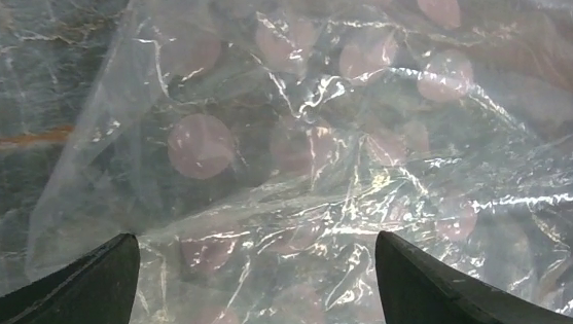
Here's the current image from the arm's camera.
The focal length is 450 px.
Measured from the camera, the closer of the point at <174, 208> and the point at <20, 38> is the point at <20, 38>.
For the point at <134, 73> versus the point at <476, 262>, the deeper object is the point at <476, 262>.
In this image, the depth of the point at <230, 86> is roughly 17.9 centimeters.
The camera sees the point at <78, 104> at a depth of 15.1 centimeters.
